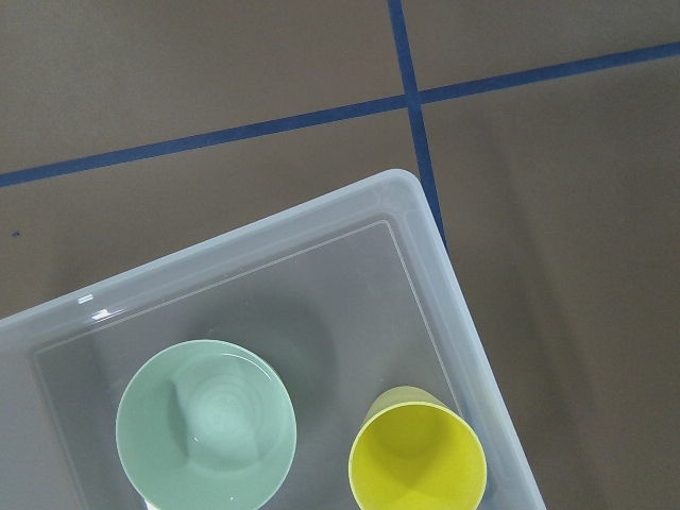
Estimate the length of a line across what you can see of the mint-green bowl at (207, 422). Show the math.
True span ≈ 12.1 cm
Opposite edges: (116, 425), (295, 425)
Span in pixels = 295 − 116 = 179 px
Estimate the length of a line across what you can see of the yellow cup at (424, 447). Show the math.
True span ≈ 7.8 cm
Opposite edges: (352, 447), (482, 447)
Span in pixels = 482 − 352 = 130 px
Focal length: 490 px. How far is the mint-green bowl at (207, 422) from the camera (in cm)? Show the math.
Depth = focal length × true span / span in pixels = 490 × 12.1 / 179 = 33.1 cm
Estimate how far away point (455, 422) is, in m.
0.323
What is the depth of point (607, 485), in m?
0.352
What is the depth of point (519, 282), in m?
0.360
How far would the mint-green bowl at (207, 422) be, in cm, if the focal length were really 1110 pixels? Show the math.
Depth = focal length × true span / span in pixels = 1110 × 12.1 / 179 = 75.0 cm
